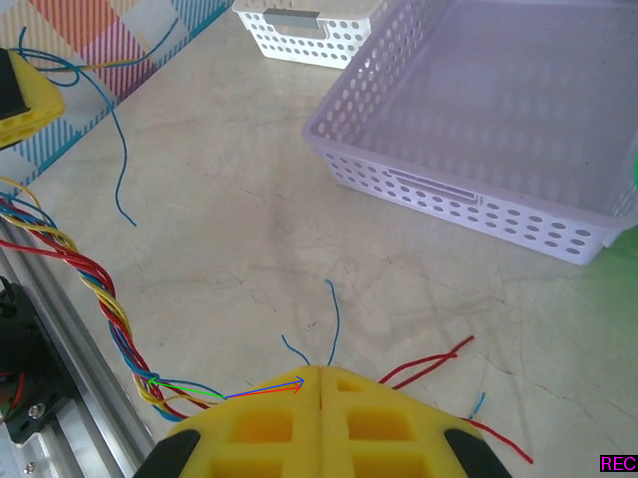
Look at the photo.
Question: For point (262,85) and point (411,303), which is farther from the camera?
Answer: point (262,85)

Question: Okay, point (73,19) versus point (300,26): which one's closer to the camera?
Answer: point (300,26)

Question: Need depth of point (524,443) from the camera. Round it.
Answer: 26 centimetres

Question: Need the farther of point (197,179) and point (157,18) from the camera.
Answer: point (157,18)

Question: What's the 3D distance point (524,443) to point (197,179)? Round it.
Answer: 42 centimetres

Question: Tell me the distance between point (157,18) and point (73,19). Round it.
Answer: 13 centimetres

